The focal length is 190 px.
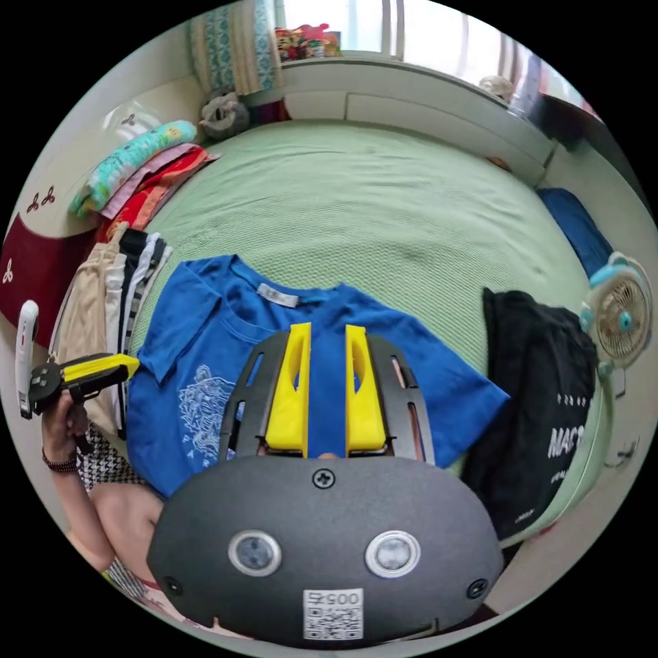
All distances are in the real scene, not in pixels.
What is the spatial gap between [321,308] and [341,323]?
1.42 inches

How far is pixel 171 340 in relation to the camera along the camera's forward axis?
0.785 feet

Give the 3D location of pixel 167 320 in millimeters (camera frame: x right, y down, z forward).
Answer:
(-271, -22, 247)

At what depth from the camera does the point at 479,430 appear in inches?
6.81

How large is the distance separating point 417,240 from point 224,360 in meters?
0.365

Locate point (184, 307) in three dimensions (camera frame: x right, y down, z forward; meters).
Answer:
(-0.241, -0.043, 0.255)

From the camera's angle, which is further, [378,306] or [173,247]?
[173,247]

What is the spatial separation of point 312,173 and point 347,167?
0.108m

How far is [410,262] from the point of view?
0.288 m

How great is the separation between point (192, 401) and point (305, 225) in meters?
0.341

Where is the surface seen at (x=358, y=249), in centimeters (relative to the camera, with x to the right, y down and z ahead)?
(4.1, -13.6, 29.0)

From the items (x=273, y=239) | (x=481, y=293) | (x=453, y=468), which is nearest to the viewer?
(x=453, y=468)

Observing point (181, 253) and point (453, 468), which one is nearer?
point (453, 468)

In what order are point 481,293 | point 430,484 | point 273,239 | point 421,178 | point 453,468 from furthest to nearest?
1. point 421,178
2. point 273,239
3. point 481,293
4. point 453,468
5. point 430,484

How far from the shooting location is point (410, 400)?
7.2cm

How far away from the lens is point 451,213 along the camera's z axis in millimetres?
341

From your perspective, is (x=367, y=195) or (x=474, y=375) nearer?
(x=474, y=375)

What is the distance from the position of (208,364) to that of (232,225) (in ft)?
0.926

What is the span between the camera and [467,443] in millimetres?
176

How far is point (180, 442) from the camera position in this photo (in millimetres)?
202

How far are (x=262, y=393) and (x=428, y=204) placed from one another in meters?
0.494

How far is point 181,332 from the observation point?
0.243 metres

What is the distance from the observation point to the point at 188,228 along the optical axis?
345 mm
